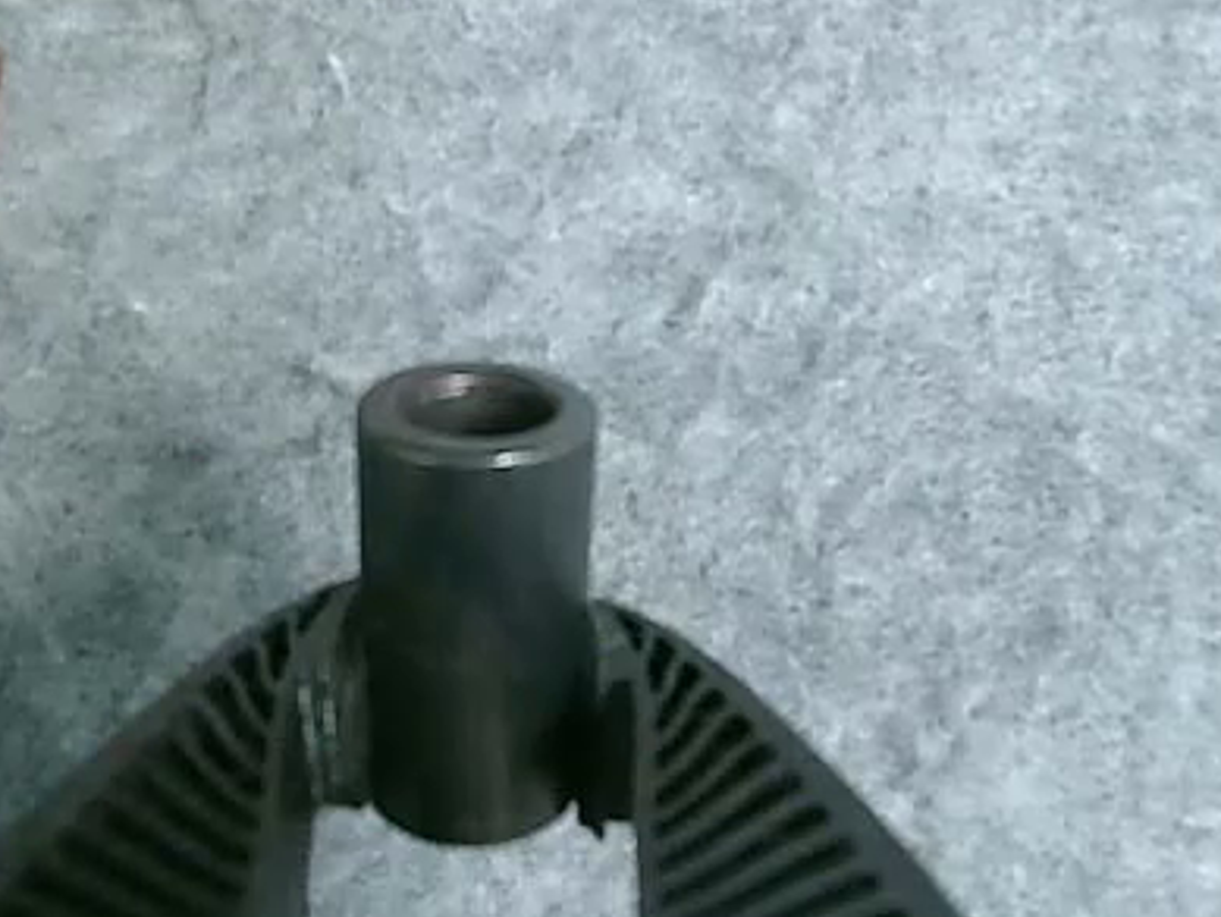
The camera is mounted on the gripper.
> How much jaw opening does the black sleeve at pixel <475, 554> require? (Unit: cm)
1.9 centimeters
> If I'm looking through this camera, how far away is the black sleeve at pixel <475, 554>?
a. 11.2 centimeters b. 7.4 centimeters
a
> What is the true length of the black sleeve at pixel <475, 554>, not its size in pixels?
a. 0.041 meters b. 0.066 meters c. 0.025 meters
a
